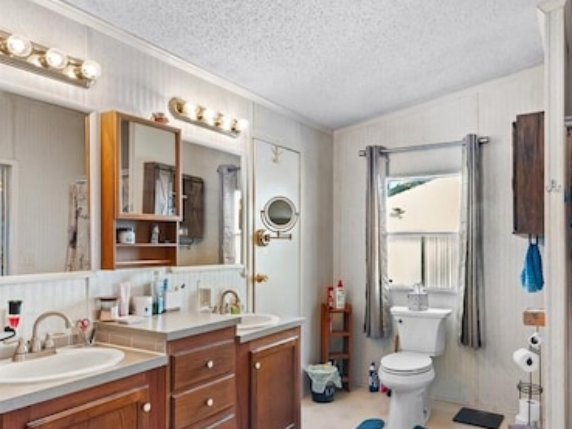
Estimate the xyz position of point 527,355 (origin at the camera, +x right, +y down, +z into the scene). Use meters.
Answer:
(1.60, 0.94, 2.86)

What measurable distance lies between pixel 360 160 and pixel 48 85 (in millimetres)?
2714

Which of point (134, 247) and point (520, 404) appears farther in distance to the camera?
point (520, 404)

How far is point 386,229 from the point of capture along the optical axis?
392 centimetres

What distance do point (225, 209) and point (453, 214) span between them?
1.88 metres

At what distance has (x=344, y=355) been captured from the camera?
3.97 m

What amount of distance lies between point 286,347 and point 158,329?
0.93 meters

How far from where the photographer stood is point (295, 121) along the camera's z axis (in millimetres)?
3877

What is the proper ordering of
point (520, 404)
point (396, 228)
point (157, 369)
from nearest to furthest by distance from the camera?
1. point (157, 369)
2. point (520, 404)
3. point (396, 228)

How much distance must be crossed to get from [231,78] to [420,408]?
2.61 metres

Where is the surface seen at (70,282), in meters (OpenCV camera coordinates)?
(-0.99, 0.32, 2.15)

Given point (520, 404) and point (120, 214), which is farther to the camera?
point (520, 404)

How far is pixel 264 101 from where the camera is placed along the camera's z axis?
11.4 feet

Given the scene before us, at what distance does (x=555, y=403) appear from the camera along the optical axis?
7.76 feet

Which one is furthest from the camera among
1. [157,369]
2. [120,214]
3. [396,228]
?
[396,228]

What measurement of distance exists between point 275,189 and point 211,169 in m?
0.74

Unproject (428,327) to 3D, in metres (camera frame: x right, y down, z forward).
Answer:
(1.11, 0.88, 3.40)

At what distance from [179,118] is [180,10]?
633 mm

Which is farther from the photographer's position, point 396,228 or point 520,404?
point 396,228

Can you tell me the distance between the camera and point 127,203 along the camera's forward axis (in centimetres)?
234

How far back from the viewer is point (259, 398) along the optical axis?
2453 mm

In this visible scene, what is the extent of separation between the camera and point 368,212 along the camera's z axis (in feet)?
13.0

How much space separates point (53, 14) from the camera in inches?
85.0
